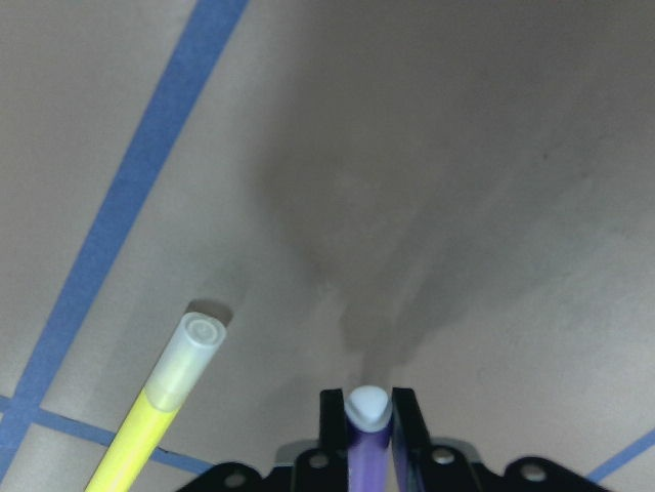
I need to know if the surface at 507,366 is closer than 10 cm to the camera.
No.

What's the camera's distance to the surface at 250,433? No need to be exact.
It's about 19 cm away.

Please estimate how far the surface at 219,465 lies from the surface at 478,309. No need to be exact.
Close to 10 cm.

